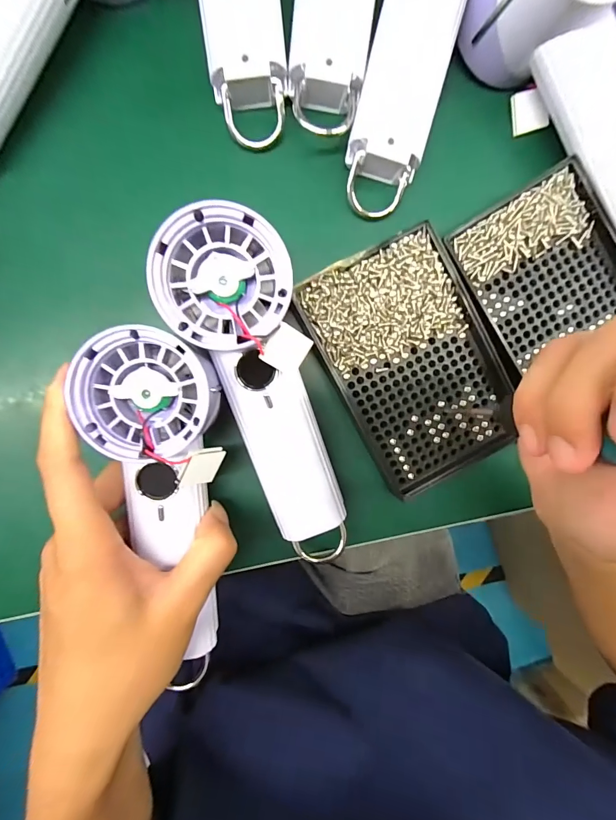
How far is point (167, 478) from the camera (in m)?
0.19
